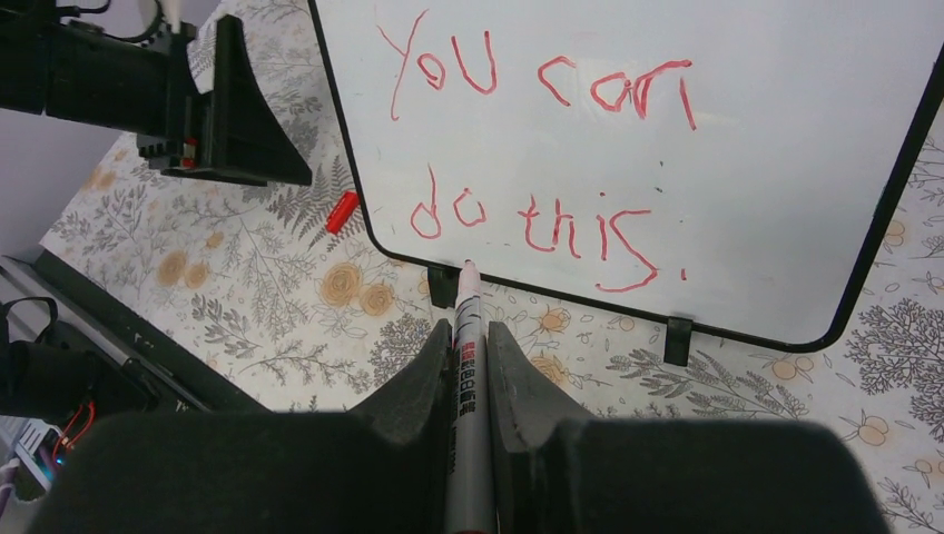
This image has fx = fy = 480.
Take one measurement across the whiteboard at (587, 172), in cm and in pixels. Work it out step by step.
Physical size: about 28.8 cm
Endpoints: (355, 172), (890, 172)
Size in the image = 890 - 355 = 535 px
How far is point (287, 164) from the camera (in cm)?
36.2
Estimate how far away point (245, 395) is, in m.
0.393
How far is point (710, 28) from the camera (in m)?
0.190
